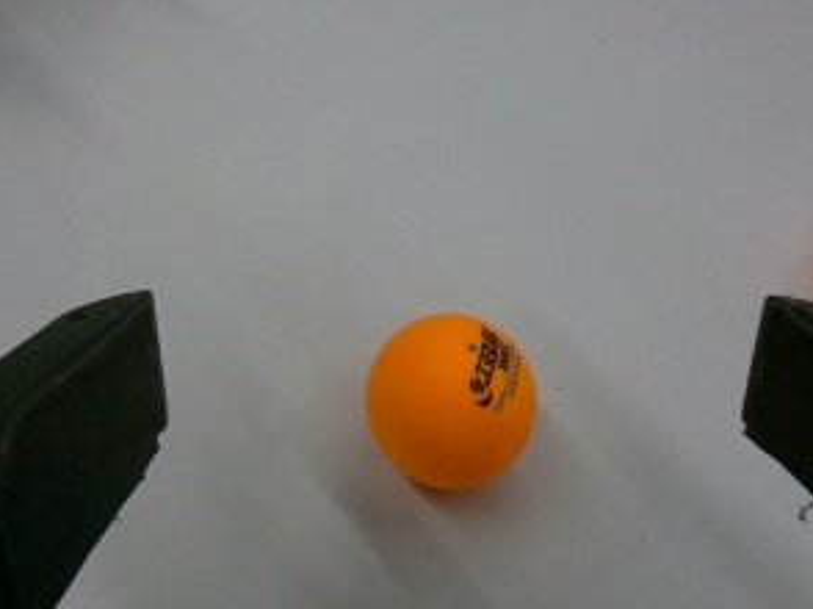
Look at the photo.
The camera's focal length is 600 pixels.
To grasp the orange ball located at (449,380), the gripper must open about 4 cm.
